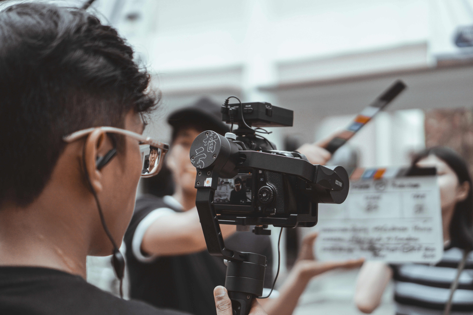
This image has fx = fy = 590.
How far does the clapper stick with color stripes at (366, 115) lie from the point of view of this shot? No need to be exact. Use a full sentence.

From the viewpoint of this photo, the clapper stick with color stripes at (366, 115) is 1.2 meters away.

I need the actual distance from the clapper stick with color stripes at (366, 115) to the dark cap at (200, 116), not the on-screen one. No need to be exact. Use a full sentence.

The clapper stick with color stripes at (366, 115) and the dark cap at (200, 116) are 0.5 meters apart.

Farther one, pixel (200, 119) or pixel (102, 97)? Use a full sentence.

Comparing pixel (200, 119) with pixel (102, 97), the object at greater depth is pixel (200, 119).

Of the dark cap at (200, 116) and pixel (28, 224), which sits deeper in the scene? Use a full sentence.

Comparing how far the dark cap at (200, 116) and pixel (28, 224) are from the camera, the farther is the dark cap at (200, 116).

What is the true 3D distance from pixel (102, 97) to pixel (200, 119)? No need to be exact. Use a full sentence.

A string stretched from pixel (102, 97) to pixel (200, 119) would measure 0.6 meters.

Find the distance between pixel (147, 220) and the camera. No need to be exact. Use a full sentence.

Measured from the camera, pixel (147, 220) is 1.4 meters away.

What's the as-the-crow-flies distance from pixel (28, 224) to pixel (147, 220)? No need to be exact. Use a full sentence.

From pixel (28, 224) to pixel (147, 220) it is 0.5 meters.

